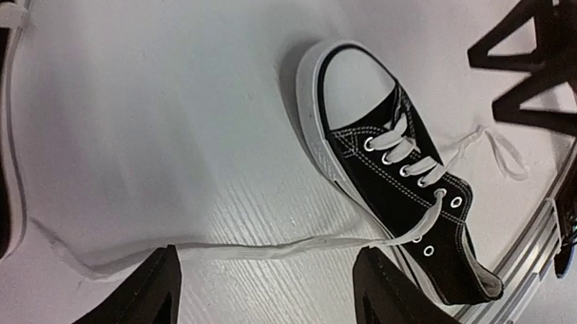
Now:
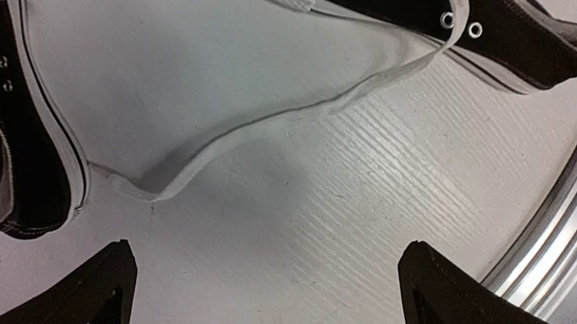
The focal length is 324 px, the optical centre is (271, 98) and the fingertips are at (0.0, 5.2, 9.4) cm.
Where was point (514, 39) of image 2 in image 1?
[449, 265]
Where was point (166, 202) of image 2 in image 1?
[98, 284]
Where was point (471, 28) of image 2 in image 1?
[427, 248]
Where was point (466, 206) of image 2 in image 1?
out of view
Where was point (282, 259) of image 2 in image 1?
out of view
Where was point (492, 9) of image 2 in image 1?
[446, 242]
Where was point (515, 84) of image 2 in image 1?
[431, 293]
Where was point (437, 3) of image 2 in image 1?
[411, 219]
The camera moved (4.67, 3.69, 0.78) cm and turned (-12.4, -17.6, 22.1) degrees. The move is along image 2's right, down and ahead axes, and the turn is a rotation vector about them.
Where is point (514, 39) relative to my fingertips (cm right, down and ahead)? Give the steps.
Match in image 1: (449, 265)
Lens distortion: too large to triangulate
Estimated depth: about 14.7 cm
Right of the camera: about 13.9 cm
Down from the camera: about -3.4 cm
From the fingertips = (right, down, depth) - fingertips = (13.9, -3.4, 14.7) - (0.0, 5.2, 9.4) = (13.9, -8.6, 5.3) cm
Would the fingertips close on that exact spot? no
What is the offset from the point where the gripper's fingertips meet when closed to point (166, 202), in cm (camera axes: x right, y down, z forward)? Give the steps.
Match in image 1: (98, 284)
Lens distortion: too large to triangulate
Estimated depth: about 18.6 cm
Right of the camera: about -6.5 cm
Down from the camera: about 6.4 cm
From the fingertips = (right, down, depth) - fingertips = (-6.5, 6.4, 18.6) - (0.0, 5.2, 9.4) = (-6.5, 1.2, 9.2) cm
Would the fingertips close on that exact spot? no
